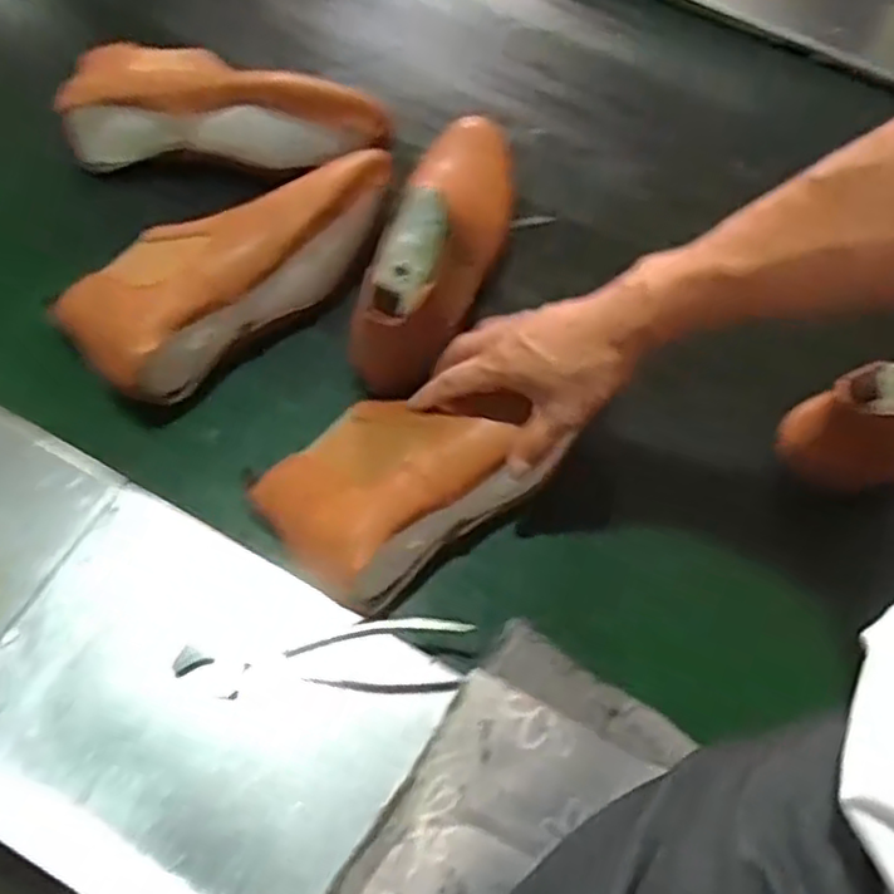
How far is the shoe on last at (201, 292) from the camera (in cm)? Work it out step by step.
Edge pixels: (92, 367), (390, 154)
Physical size ≈ 30.3 cm
Apparent size = √((390 − 92)² + (367 − 154)²) = 366 px
Focal length ≈ 830 px
Depth = focal length × physical size ÷ apparent size = 830 × 30.3 ÷ 366 = 68.7 cm
